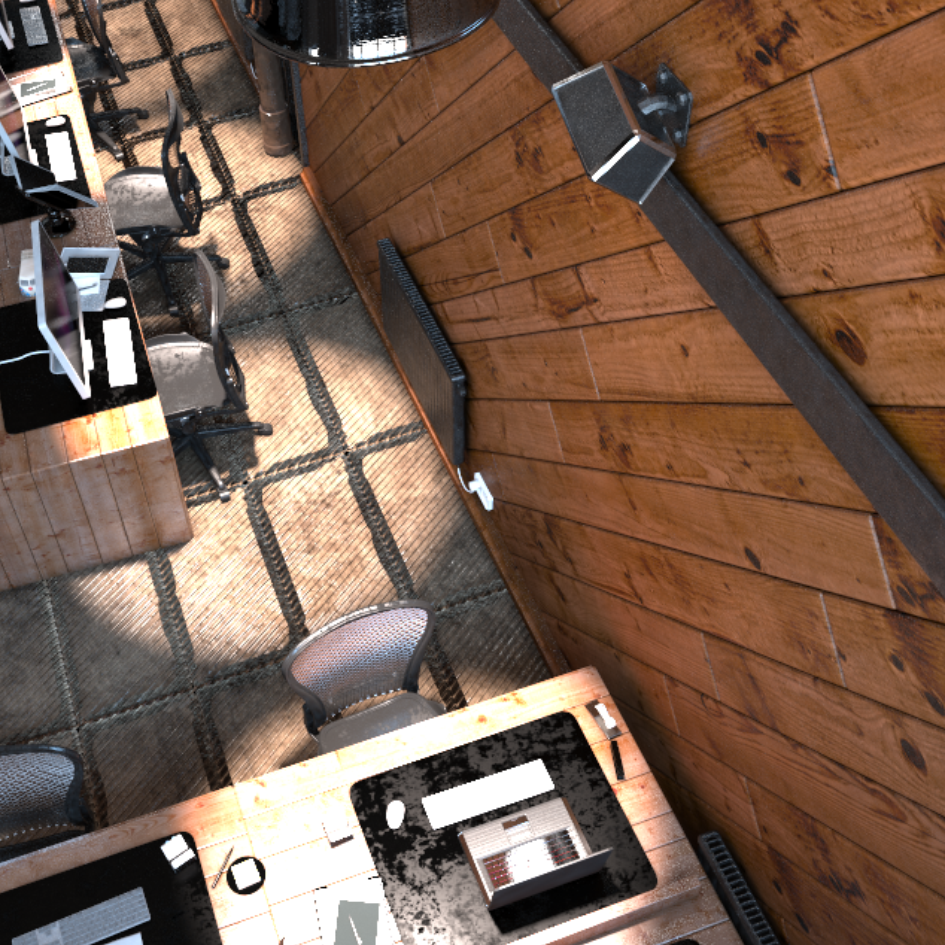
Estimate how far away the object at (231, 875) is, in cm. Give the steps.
Edges: (213, 877), (265, 877)
Actual size ~ 17.0 cm
Apparent size = 265 - 213 = 52 px
Focal length ~ 1320 px
Depth = focal length * actual size / apparent size = 1320 * 17.0 / 52 = 431.5 cm
